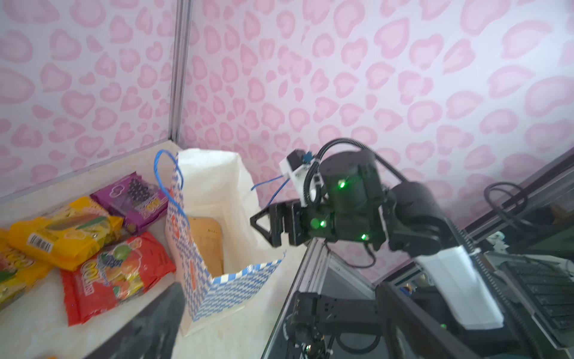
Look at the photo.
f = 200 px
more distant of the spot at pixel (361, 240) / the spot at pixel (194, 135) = The spot at pixel (194, 135).
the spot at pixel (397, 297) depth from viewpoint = 8 centimeters.
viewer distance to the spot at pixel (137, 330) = 7 centimeters.
